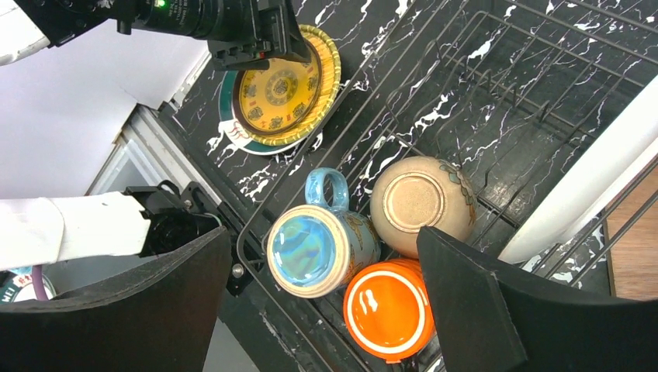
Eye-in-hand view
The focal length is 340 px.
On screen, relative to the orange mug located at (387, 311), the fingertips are higher.
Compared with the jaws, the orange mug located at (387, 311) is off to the right.
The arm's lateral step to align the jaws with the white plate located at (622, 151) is 16.2cm to the right.
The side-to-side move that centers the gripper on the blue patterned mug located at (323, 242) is 0.3cm to the left.
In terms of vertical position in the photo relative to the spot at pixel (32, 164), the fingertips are further down.
